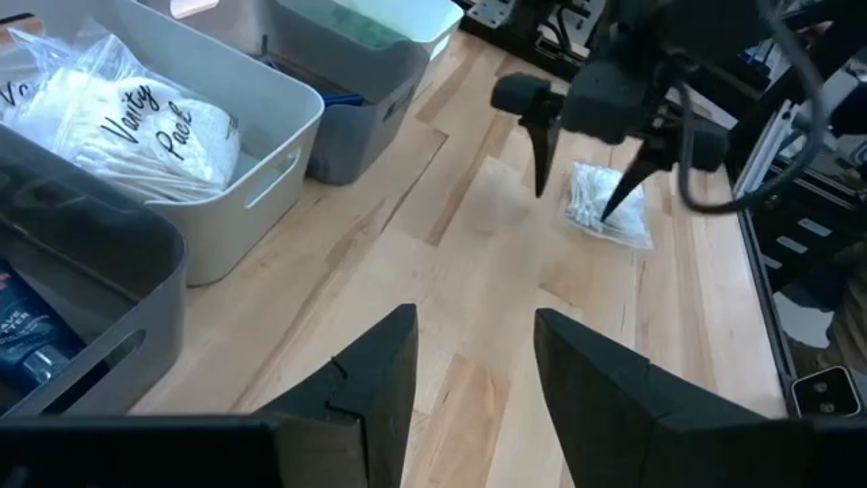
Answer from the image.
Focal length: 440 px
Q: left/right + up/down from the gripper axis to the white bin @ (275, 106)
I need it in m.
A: left 0.126 m and up 0.044 m
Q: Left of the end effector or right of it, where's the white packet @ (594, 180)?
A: right
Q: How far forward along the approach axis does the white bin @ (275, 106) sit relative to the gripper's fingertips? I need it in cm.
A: 22.9 cm
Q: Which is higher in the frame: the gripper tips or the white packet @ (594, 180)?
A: the white packet @ (594, 180)
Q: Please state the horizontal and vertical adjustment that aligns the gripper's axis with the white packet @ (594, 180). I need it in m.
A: right 0.155 m and down 0.037 m
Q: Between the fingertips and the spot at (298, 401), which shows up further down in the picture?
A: the spot at (298, 401)
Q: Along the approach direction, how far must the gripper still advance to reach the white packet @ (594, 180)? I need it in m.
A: 0.366 m
